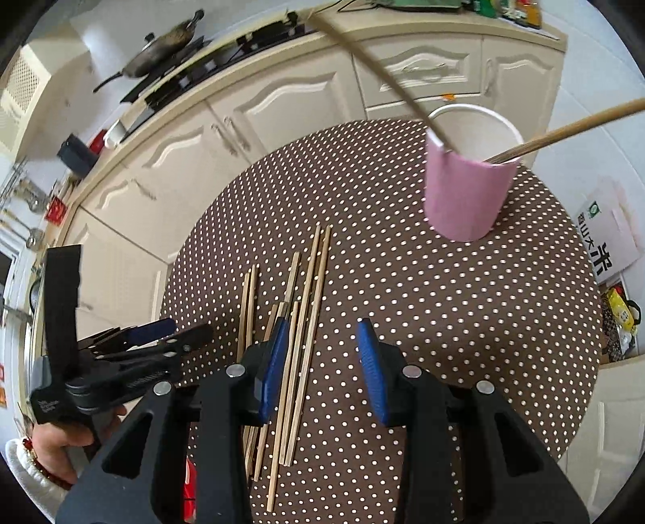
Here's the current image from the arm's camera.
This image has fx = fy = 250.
the thin pale wooden chopsticks @ 300,319 → the brown polka-dot round desk @ 423,323 length - 11.4 cm
camera range to the thin pale wooden chopsticks @ 300,319 - 23.3 cm
the brown polka-dot round desk @ 423,323 camera depth - 20.1 cm
the pink cylindrical cup @ 468,194 range from camera - 16.0 cm
farther one between the point at 370,96 and the point at 206,341 - the point at 370,96
